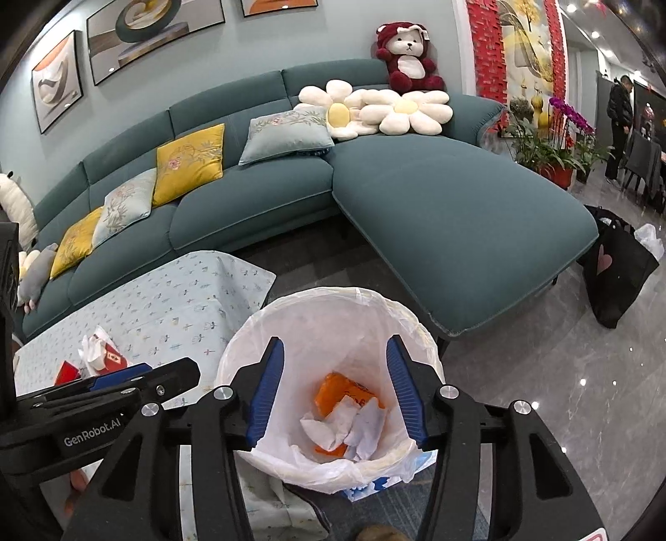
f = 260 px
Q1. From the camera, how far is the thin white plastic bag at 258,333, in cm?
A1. 32.9 cm from the camera.

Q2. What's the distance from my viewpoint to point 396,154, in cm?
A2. About 87.2 cm.

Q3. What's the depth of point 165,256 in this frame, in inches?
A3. I'd estimate 34.1 in.

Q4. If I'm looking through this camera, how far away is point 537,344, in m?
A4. It's 0.662 m away.

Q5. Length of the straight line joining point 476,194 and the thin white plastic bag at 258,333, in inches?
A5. Roughly 25.0 in in a straight line.

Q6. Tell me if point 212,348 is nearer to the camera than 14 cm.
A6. No

